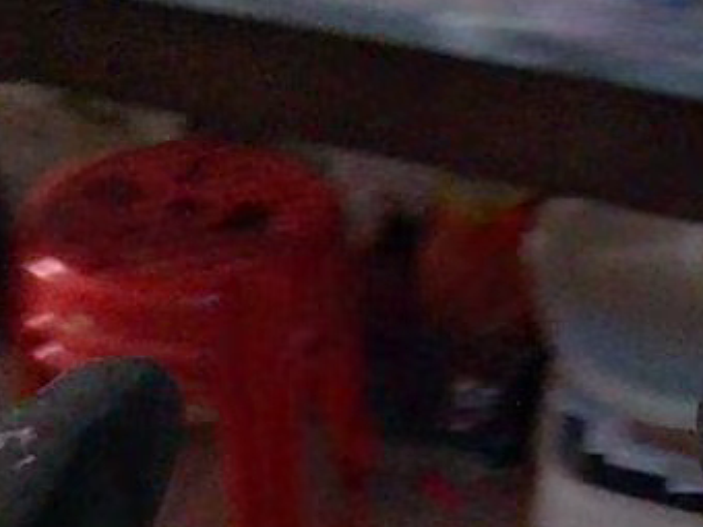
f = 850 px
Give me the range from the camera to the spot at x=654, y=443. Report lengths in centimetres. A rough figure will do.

Its depth is about 79 cm.

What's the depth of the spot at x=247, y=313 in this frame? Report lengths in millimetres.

618 mm or so.

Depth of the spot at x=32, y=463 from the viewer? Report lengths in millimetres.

The depth is 71 mm.

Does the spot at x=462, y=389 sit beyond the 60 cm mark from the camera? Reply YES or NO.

YES

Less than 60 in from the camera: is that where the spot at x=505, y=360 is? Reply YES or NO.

YES

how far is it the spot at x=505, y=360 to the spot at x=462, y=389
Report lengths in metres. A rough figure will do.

They're about 0.07 m apart.

